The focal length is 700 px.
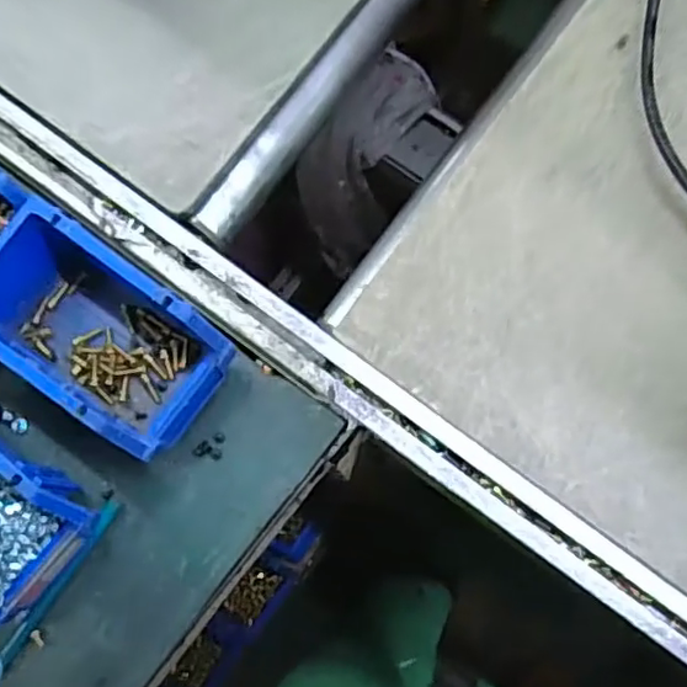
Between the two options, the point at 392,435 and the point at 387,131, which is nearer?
the point at 392,435

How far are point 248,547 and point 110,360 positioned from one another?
167mm

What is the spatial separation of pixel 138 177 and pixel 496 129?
0.286 metres

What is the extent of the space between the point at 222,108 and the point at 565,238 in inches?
11.55

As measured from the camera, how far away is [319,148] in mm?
877

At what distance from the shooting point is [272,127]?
0.612 meters

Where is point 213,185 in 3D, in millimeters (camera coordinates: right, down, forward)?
(-101, -120, 594)

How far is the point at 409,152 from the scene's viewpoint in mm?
846

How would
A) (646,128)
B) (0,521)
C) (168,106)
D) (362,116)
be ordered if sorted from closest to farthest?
(0,521) → (646,128) → (168,106) → (362,116)

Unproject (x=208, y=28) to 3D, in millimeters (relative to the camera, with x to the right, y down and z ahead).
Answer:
(-108, -251, 634)

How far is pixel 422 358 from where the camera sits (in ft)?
1.758

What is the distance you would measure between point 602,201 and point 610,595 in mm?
298

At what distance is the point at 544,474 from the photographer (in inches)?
19.69

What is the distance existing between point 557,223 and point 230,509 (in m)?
0.326

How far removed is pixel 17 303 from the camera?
525 millimetres

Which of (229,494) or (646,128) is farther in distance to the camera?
(646,128)

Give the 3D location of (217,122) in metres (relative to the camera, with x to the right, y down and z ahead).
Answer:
(-0.099, -0.170, 0.607)

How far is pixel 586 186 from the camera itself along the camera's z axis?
21.97 inches

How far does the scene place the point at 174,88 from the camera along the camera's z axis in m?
0.624

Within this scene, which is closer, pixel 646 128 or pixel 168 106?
pixel 646 128

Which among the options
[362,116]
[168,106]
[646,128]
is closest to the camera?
[646,128]

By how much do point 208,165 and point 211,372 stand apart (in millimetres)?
189

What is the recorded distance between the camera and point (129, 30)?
25.47 inches
